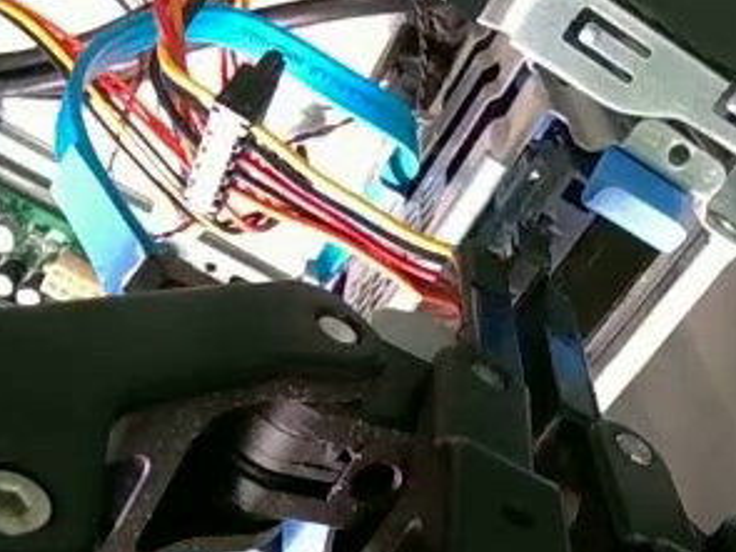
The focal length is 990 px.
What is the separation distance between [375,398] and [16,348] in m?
0.042

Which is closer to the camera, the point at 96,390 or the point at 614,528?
the point at 96,390

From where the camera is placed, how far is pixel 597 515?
0.111 metres

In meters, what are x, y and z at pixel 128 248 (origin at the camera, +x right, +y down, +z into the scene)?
(-0.030, -0.003, 0.126)

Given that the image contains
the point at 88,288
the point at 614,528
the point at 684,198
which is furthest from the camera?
the point at 88,288

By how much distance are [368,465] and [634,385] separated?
8.23 inches

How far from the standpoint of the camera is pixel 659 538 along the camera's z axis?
0.107 m

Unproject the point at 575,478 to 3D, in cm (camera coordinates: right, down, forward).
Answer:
(2.6, 2.5, 12.1)

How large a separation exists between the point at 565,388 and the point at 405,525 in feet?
0.143

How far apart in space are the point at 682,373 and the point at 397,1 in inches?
5.19

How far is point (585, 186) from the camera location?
0.158 meters

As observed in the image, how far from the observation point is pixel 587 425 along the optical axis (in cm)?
12.6

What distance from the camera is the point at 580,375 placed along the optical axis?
0.137 meters

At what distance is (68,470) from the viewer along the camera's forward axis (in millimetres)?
76

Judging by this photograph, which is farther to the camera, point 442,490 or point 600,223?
point 600,223

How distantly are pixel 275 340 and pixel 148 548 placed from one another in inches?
0.98

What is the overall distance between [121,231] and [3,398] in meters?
0.049

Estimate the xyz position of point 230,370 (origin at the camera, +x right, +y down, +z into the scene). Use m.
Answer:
(-0.013, 0.009, 0.098)

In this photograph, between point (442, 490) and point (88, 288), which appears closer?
point (442, 490)

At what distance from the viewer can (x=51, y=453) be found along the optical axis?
3.04 inches

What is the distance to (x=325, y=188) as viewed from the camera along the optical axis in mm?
161

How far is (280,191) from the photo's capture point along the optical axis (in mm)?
160

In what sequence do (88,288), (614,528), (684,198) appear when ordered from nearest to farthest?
(614,528)
(684,198)
(88,288)
